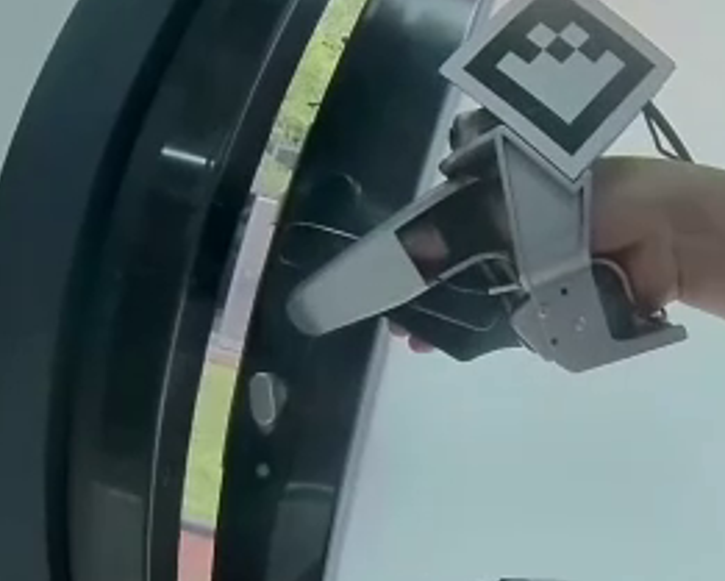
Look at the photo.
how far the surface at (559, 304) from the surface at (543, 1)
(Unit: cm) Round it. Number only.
13
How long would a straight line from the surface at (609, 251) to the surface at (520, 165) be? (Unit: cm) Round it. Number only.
6
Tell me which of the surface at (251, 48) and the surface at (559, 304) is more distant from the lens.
surface at (251, 48)
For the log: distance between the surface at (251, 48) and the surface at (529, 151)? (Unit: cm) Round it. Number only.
15
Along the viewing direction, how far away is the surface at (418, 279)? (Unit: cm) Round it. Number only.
19
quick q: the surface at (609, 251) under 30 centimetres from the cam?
Yes
